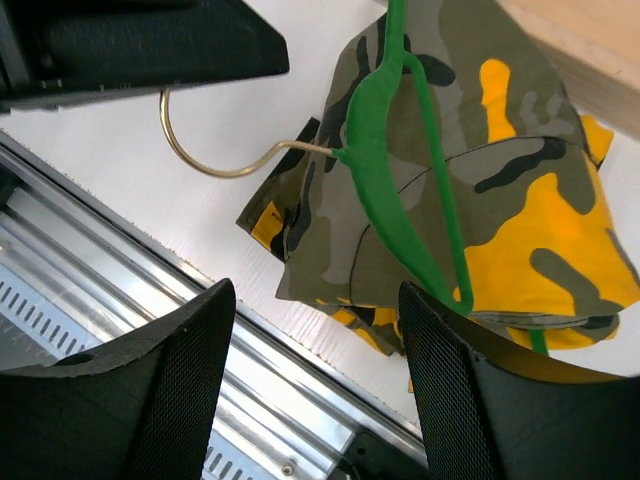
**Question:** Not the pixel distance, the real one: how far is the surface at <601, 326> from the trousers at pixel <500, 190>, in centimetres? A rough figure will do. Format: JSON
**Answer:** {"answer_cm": 9}

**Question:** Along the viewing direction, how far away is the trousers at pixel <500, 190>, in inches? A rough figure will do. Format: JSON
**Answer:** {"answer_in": 9}

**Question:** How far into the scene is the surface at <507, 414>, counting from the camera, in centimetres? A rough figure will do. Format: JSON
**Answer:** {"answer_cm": 6}

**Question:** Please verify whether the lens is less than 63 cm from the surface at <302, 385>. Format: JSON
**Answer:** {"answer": true}

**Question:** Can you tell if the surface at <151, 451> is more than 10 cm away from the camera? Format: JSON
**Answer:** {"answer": false}

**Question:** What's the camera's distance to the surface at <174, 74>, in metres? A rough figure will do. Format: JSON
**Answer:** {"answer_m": 0.12}

